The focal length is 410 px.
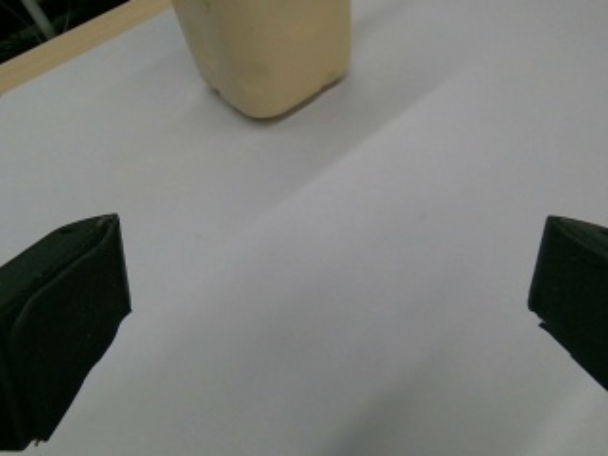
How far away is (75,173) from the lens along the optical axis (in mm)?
248

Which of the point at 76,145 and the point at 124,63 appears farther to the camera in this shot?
the point at 124,63

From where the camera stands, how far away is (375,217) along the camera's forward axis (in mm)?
203

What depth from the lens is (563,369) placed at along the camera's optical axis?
0.15m

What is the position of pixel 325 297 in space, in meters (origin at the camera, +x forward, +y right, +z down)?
(0.182, 0.009, 0.031)

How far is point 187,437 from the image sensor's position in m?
0.15

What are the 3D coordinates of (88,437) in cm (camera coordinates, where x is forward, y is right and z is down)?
(15.9, -8.5, 8.2)

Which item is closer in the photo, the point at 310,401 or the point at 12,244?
the point at 310,401

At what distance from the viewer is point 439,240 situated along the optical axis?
0.19 metres

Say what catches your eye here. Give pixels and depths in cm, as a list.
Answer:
- cup (266, 50): 21.1 cm

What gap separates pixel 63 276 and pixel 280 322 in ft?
0.38

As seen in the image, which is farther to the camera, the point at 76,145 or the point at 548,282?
the point at 76,145

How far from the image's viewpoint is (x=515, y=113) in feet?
0.76

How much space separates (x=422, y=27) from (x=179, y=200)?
0.21m

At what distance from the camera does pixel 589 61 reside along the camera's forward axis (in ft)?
0.81

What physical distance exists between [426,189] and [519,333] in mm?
80

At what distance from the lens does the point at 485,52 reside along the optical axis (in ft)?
0.87

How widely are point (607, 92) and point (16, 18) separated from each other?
188.9 centimetres
